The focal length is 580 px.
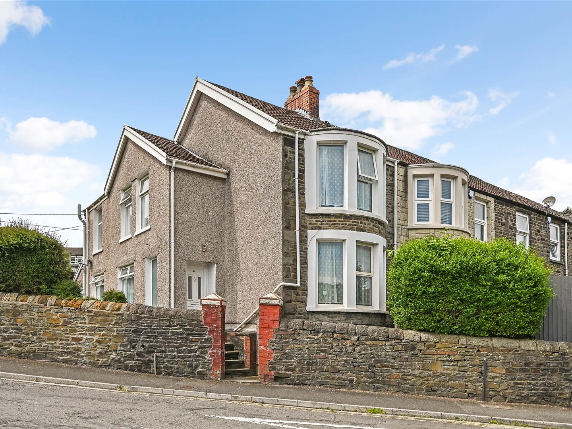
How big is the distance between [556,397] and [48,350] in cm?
1138

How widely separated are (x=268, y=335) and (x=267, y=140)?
565 cm

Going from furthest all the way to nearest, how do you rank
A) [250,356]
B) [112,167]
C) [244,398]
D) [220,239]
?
1. [112,167]
2. [220,239]
3. [250,356]
4. [244,398]

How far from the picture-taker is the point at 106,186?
69.9ft

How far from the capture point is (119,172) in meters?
20.4

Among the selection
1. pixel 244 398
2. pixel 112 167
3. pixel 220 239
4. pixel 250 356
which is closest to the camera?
pixel 244 398

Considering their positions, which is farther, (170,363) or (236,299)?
(236,299)

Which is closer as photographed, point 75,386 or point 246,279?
point 75,386

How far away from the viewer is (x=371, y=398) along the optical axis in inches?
464

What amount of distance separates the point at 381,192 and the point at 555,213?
12.9m

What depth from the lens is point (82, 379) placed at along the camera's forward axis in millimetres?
11925

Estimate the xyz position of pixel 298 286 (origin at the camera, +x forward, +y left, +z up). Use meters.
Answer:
(15.09, -0.32, -1.88)

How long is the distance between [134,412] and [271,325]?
451cm

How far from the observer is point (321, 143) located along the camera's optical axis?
52.3 ft

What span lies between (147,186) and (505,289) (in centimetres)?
1105

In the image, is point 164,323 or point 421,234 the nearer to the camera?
point 164,323

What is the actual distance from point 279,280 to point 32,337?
6.04 meters

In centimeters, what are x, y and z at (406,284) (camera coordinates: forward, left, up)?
(1309, -270, -156)

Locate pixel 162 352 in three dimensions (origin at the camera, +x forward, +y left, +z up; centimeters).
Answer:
(1302, 276, -308)

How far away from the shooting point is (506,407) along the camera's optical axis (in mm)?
11979

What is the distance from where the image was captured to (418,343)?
12758mm

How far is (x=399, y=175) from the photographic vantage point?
18430 millimetres

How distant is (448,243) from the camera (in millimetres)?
13282
